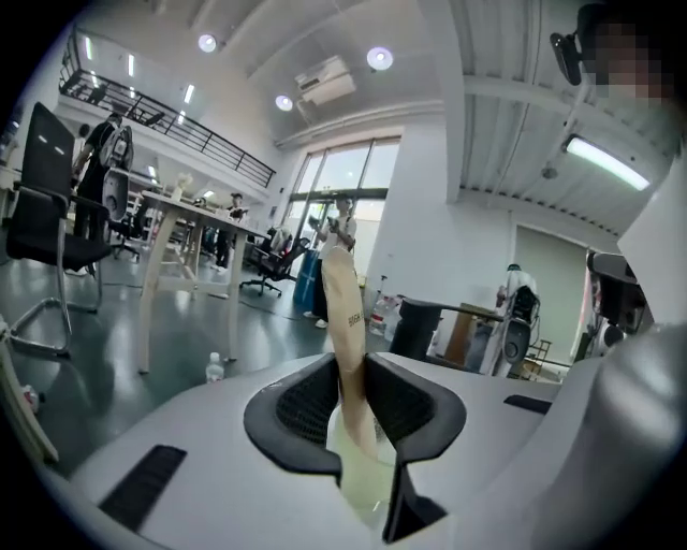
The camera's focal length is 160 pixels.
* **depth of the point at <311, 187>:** 4039 millimeters
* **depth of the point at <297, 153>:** 4246 millimeters
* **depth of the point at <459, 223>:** 2249 millimeters
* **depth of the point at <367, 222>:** 3202 millimeters
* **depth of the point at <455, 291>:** 2213 millimeters
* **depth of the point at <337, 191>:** 3584 millimeters
